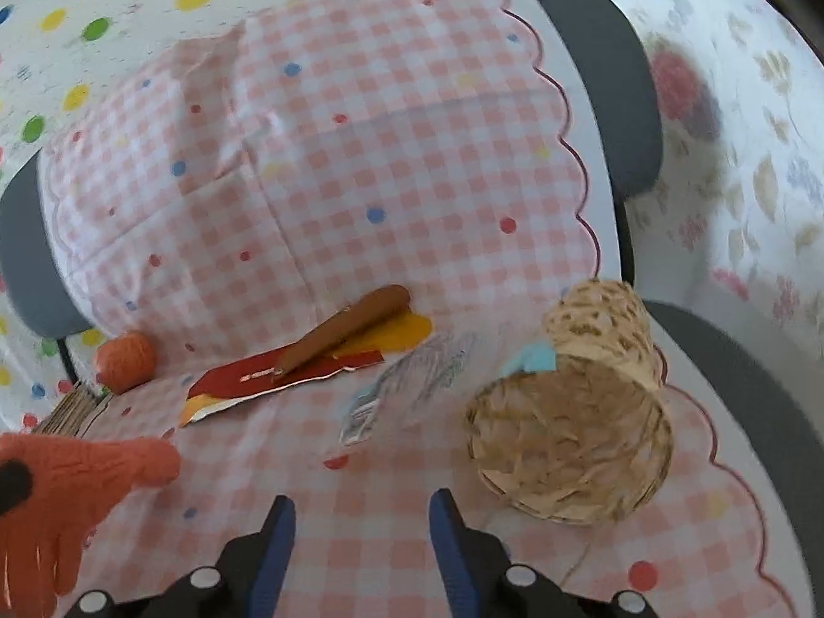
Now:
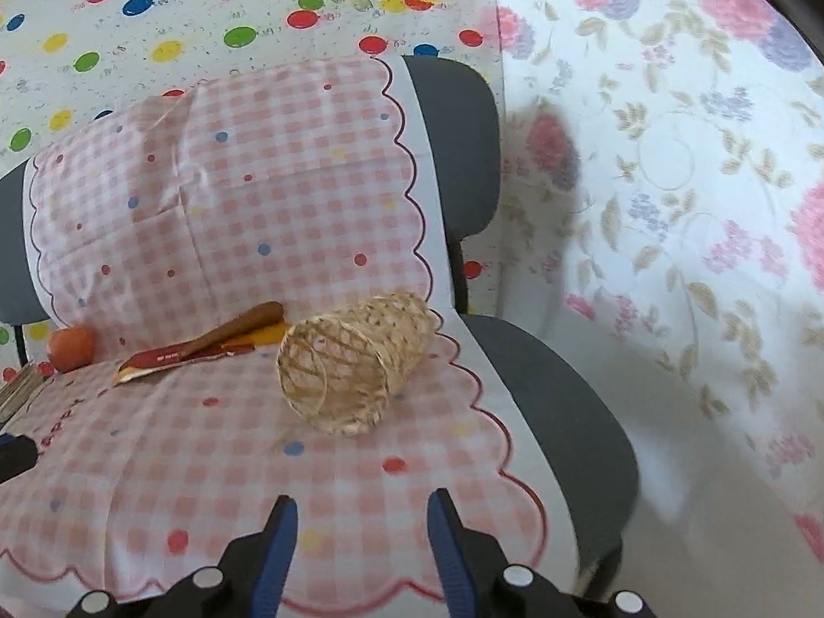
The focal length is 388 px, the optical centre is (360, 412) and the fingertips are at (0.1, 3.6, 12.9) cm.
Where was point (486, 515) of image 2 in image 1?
out of view
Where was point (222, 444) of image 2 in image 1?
[371, 545]
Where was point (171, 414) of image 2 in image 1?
[277, 485]
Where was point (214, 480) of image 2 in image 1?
out of view
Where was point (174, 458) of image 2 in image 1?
[295, 572]
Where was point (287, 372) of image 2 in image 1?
[477, 427]
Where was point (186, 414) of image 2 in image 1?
[301, 485]
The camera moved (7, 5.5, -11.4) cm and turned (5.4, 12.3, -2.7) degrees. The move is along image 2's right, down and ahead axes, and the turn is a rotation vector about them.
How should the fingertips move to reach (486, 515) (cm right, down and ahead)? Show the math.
In image 1: out of view, so can't triangulate
Estimated depth ≈ 21.3 cm
Right of the camera ≈ 7.4 cm
Down from the camera ≈ 6.1 cm
From the fingertips = (right, down, depth) - fingertips = (7.4, 6.1, 21.3) - (0.1, 3.6, 12.9) = (7.3, 2.5, 8.4) cm
Is that point where the fingertips would close? no
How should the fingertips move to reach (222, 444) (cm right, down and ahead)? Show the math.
In image 1: (371, 545)
Lens distortion: small
Corrected for the turn = (371, 545) rotated by (-5.4, -12.3, 2.7) degrees = (278, 589)
Shift in y = 589 - 444 = 145 px
Pixels from centre = 589 - 412 = 177 px
Depth = (focal length × move down - pixels from centre × move ahead) / shift = (388 × 5.5 - 177 × (-11.4)) / 145 = (2134 - (-2017.8)) / 145 = 4151.8 / 145 = 28.6 cm
Right of the camera ≈ -10.7 cm
Down from the camera ≈ 2.5 cm
From the fingertips = (right, down, depth) - fingertips = (-10.7, 2.5, 28.6) - (0.1, 3.6, 12.9) = (-10.8, -1.1, 15.7) cm
Is that point where the fingertips would close? no
